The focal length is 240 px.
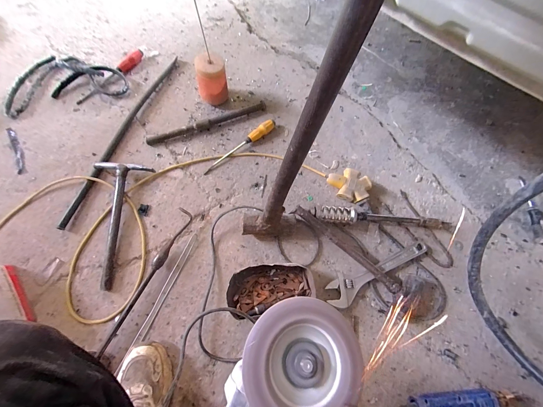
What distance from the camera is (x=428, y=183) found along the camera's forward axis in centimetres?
69.2

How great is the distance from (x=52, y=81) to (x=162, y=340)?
2.838 feet

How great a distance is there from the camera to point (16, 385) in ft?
0.588

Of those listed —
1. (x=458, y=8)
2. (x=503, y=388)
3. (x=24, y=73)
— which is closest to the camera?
(x=458, y=8)

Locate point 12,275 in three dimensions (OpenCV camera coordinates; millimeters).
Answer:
(-600, 167, 550)

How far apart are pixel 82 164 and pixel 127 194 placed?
0.573 feet

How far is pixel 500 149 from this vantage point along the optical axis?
743 mm

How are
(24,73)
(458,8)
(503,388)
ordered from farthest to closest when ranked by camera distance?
(24,73), (503,388), (458,8)

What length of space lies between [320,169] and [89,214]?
2.088ft

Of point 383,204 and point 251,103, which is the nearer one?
point 383,204

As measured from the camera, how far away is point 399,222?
63.3cm

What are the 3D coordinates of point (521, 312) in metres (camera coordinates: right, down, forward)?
(0.616, 0.268, 0.585)

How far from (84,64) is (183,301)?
84.5cm

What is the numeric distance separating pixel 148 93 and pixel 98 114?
6.45 inches

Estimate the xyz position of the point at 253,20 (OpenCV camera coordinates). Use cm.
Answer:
(-7.0, -69.9, 90.8)

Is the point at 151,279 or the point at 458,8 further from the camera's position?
the point at 151,279

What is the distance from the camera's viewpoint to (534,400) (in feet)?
1.721

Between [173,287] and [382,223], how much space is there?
0.559 metres

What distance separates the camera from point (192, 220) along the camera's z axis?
0.619 m

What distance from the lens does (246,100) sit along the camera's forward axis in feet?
2.538

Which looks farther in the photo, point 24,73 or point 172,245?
point 24,73

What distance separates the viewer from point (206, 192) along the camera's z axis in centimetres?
64.8

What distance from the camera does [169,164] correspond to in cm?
67.9
